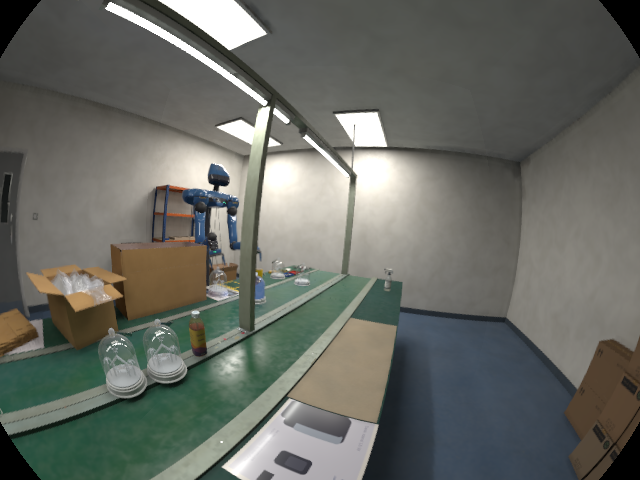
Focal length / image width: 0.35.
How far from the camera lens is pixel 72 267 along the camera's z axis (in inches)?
27.29

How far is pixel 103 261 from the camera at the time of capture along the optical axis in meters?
2.135

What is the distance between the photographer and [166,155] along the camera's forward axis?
2.977 m

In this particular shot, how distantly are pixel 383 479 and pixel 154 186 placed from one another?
439.8 centimetres

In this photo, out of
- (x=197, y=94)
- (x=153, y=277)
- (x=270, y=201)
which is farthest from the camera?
(x=270, y=201)

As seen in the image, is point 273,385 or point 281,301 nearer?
point 273,385

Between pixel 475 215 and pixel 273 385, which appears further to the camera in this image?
pixel 475 215

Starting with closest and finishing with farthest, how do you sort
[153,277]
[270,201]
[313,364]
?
1. [313,364]
2. [153,277]
3. [270,201]

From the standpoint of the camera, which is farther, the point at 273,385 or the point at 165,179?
the point at 165,179

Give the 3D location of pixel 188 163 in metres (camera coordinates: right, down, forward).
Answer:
(-2.443, -1.421, 3.454)

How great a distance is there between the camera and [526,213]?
2.542 metres

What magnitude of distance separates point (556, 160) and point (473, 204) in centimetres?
166.2

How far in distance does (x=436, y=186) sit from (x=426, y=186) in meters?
0.178

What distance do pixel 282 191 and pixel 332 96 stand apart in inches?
97.47

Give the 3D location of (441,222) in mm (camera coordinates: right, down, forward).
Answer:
(2025, -292, 3312)

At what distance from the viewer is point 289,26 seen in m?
1.145

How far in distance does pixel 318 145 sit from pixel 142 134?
3.060 meters

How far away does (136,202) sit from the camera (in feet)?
8.564

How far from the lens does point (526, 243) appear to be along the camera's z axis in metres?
2.509

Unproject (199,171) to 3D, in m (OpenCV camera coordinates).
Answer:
(-2.340, -1.330, 3.733)

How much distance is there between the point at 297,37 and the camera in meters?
1.280

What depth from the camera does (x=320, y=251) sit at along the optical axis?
413.8 cm

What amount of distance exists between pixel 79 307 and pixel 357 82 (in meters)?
2.719
